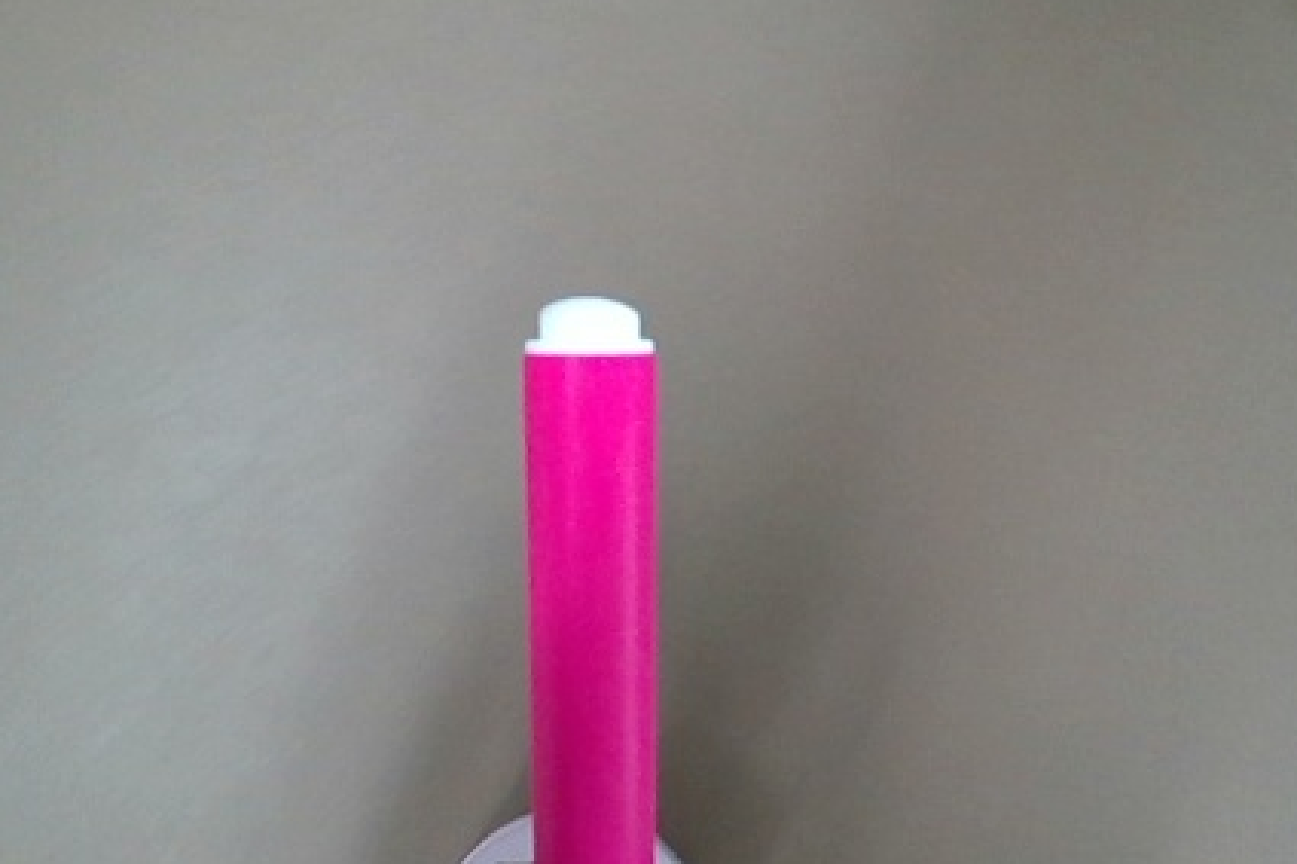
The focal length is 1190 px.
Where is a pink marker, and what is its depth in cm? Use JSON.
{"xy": [587, 364], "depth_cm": 13.1}
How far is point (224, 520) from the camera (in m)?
0.34
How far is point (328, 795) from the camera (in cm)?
34.2
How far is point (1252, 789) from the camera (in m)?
0.41
